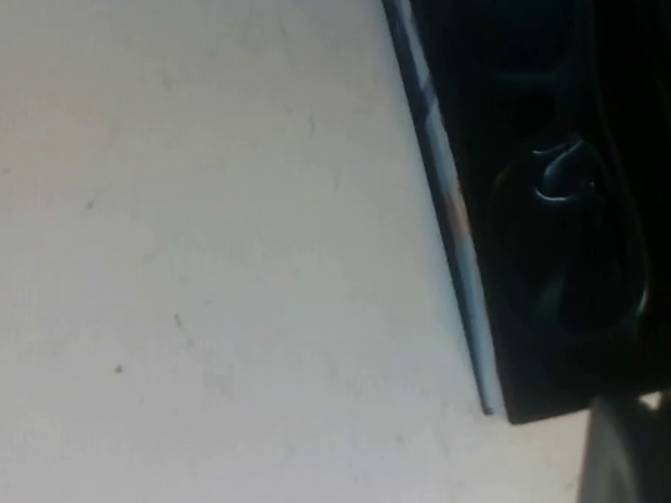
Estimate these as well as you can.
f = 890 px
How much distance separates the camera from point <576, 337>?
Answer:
25.4 cm
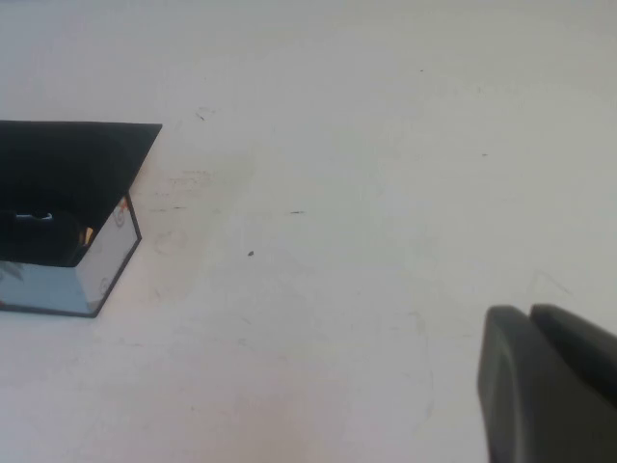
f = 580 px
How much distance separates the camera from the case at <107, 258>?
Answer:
32.5 cm
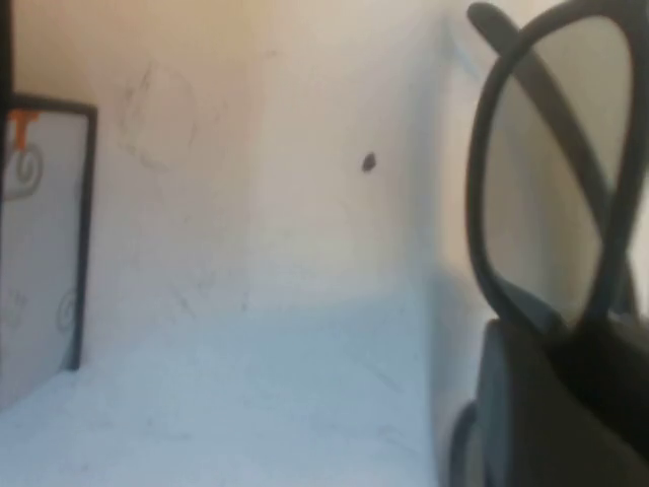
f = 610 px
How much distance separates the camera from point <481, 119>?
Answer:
13.3 cm
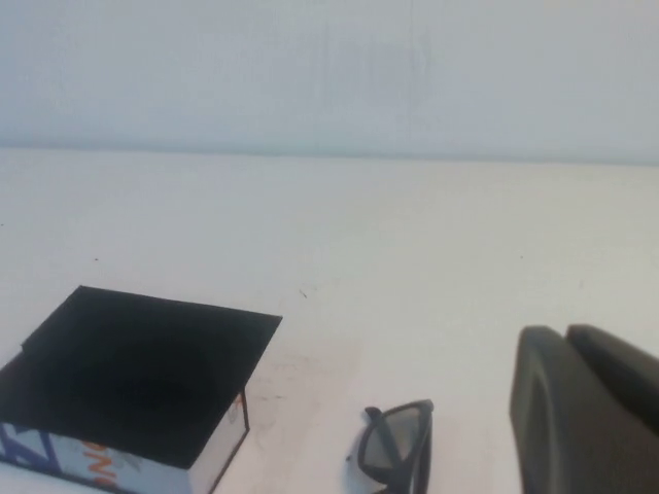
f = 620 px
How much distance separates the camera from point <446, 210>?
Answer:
66.3 cm
